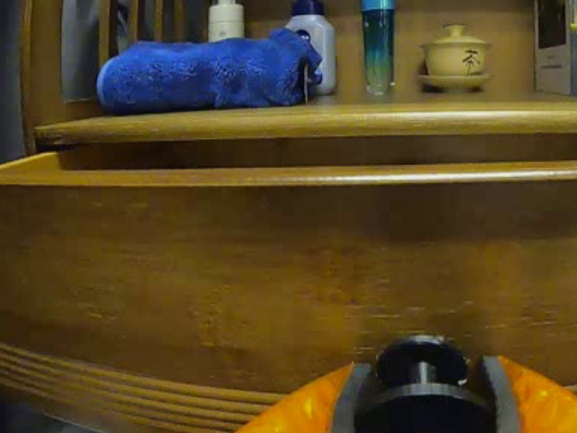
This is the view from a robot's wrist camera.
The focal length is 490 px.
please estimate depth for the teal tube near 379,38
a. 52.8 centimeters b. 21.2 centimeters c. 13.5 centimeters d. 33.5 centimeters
a.

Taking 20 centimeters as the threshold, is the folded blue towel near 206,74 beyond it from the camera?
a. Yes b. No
a.

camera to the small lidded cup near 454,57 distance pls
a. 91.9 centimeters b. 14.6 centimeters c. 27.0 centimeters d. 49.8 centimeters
d.

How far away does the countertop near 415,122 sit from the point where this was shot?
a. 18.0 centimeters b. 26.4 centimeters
b.

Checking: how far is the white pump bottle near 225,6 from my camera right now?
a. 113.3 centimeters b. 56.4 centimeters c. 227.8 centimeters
b.

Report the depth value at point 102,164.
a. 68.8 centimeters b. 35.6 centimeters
b.

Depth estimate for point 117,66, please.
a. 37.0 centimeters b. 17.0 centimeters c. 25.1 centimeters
a.

